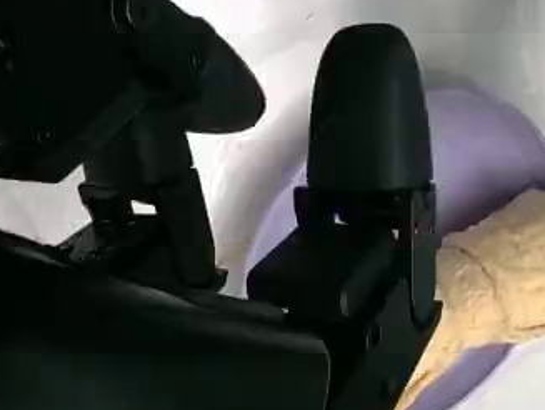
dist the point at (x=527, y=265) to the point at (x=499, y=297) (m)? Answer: Roughly 0.02 m.
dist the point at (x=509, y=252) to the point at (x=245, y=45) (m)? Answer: Roughly 0.16 m.
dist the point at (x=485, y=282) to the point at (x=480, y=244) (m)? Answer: Roughly 0.02 m.
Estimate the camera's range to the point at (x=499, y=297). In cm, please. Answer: 31 cm, roughly.
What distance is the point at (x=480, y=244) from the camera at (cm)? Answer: The camera is 32 cm from the point at (x=480, y=244).
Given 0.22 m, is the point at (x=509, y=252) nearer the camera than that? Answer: No
